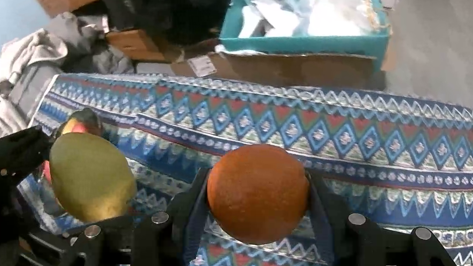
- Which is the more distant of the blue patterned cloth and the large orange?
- the blue patterned cloth
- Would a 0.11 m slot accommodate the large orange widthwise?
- yep
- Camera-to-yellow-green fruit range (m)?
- 0.126 m
